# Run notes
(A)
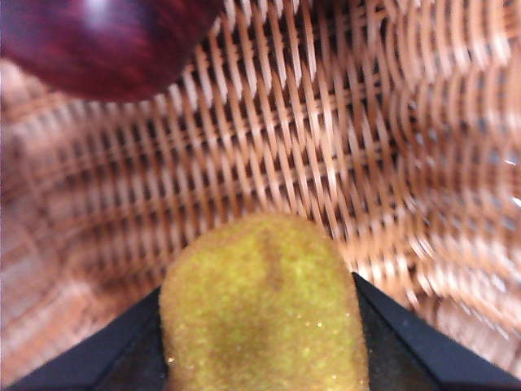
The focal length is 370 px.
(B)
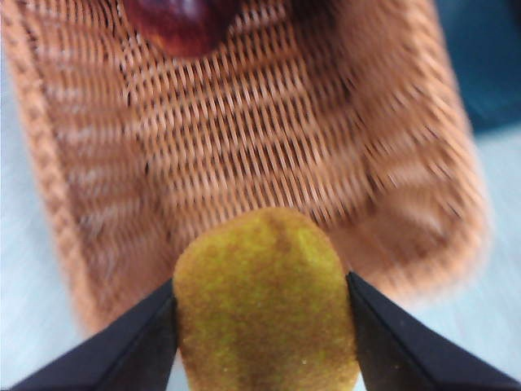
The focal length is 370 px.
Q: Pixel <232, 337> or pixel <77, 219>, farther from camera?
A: Pixel <77, 219>
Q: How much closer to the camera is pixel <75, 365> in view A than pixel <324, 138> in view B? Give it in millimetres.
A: 151 mm
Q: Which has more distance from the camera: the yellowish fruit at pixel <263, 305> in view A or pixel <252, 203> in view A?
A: Pixel <252, 203> in view A
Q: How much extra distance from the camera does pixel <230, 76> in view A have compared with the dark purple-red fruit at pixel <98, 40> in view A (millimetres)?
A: 50 mm
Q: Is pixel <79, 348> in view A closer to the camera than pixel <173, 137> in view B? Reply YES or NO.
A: YES
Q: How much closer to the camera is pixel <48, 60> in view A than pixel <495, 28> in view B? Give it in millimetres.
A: 146 mm
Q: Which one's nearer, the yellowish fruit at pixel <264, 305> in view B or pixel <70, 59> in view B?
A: The yellowish fruit at pixel <264, 305> in view B
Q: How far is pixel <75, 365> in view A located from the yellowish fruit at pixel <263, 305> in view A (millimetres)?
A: 40 mm
